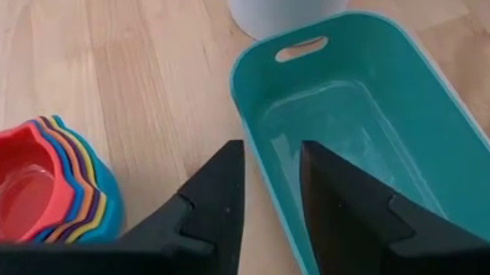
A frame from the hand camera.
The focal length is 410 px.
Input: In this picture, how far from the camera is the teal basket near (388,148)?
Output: 24.9 cm.
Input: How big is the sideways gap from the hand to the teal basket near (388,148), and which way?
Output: 8.3 cm to the right.
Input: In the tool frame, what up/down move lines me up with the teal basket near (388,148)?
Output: 6.9 cm down.
